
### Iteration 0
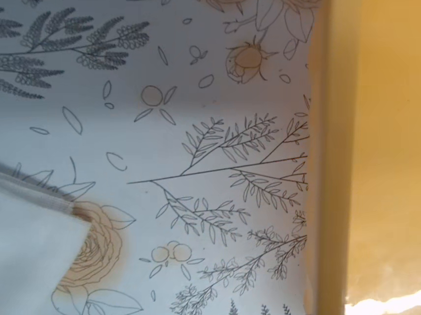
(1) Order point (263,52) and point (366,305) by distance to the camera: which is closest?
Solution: point (366,305)
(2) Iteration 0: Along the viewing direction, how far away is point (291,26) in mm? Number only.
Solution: 166
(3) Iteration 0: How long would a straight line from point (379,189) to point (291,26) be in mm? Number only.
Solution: 94

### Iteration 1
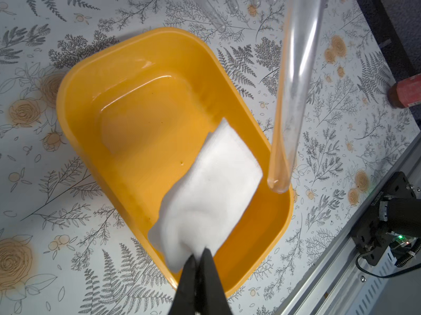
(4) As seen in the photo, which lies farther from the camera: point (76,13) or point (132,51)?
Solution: point (76,13)
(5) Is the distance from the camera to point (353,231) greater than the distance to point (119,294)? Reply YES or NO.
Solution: YES
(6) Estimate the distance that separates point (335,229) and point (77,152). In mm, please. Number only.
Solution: 395
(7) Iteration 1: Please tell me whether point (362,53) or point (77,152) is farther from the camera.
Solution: point (362,53)
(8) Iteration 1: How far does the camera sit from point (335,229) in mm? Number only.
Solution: 327
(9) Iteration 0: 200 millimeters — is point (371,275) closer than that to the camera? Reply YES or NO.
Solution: YES
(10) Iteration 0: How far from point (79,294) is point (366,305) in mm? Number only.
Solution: 142
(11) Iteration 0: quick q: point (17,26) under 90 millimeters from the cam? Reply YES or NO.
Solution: NO
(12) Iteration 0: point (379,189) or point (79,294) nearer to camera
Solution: point (379,189)
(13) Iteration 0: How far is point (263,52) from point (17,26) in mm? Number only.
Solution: 104
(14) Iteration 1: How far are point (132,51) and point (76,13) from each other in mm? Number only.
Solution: 119
